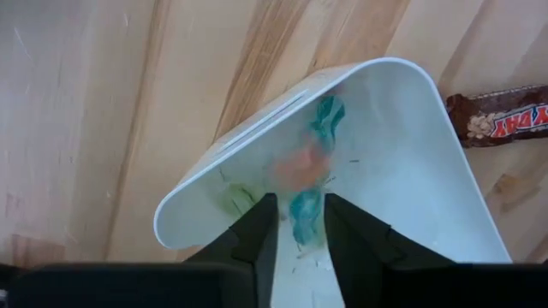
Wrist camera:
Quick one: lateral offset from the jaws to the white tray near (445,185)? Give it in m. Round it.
Right by 0.09m
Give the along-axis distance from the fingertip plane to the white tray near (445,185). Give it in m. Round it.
0.05m
